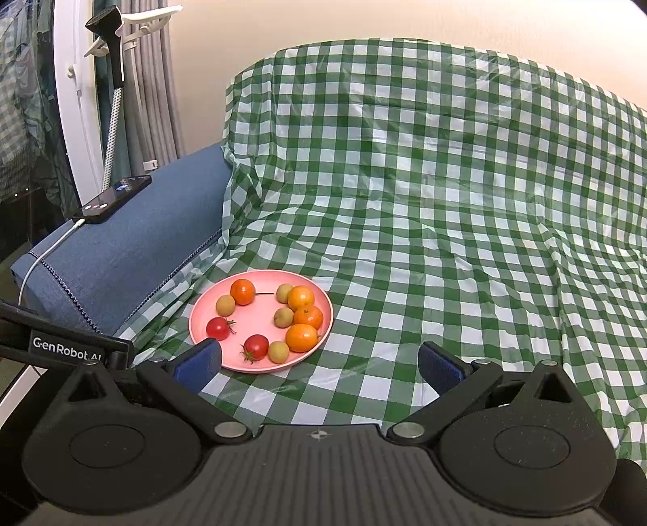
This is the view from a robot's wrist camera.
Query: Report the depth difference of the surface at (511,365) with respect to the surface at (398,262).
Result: around -8.1 inches
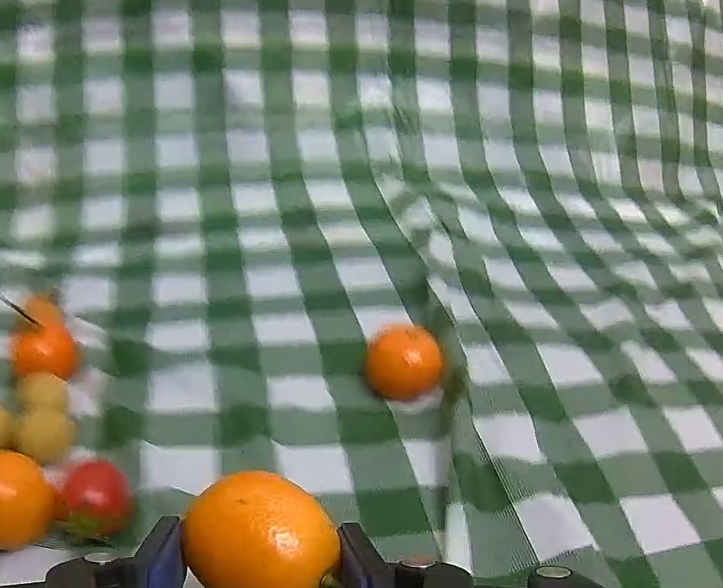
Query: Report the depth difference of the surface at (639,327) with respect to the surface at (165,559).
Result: around 13.5 inches
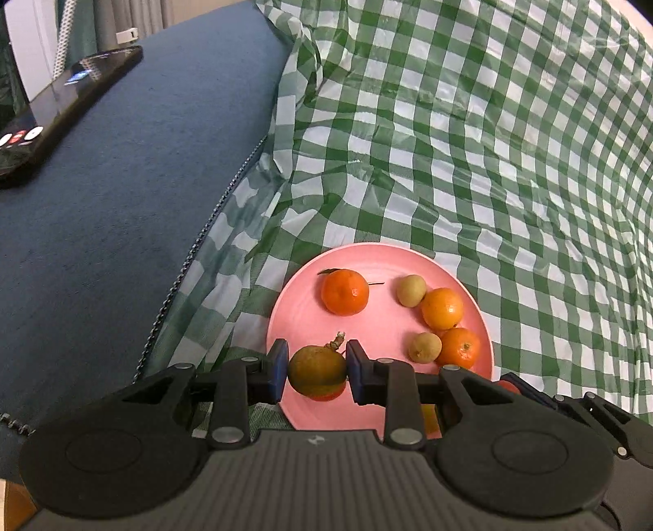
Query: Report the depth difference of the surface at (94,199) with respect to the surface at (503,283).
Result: around -7.1 inches
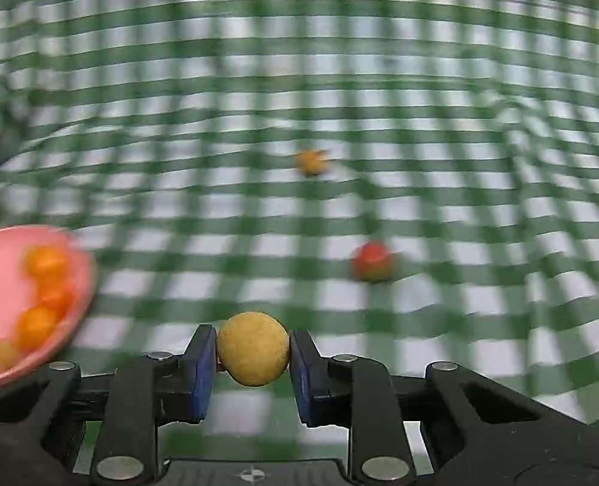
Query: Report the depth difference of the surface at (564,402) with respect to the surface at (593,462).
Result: around 8.0 inches
